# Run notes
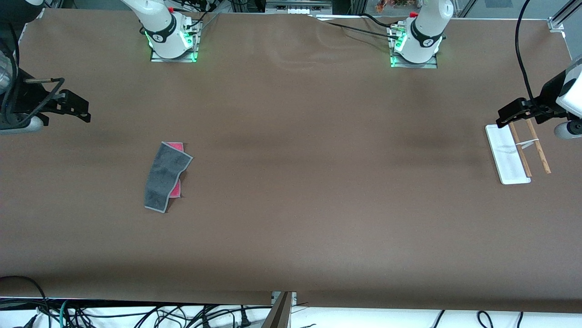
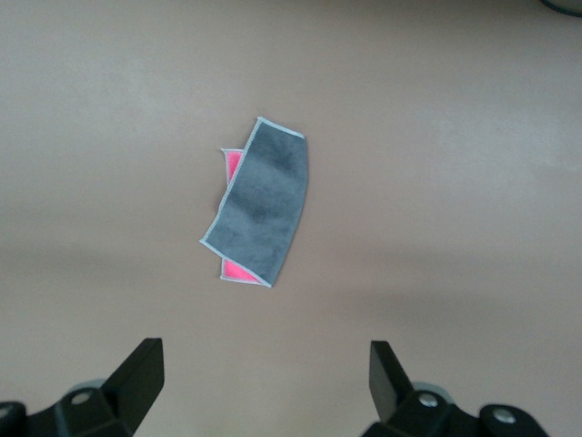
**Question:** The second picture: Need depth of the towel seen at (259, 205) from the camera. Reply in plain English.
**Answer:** Seen from the camera, the towel seen at (259, 205) lies at a depth of 56.5 cm.

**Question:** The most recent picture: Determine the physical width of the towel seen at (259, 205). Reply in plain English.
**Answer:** In reality, the towel seen at (259, 205) is 12.6 cm wide.

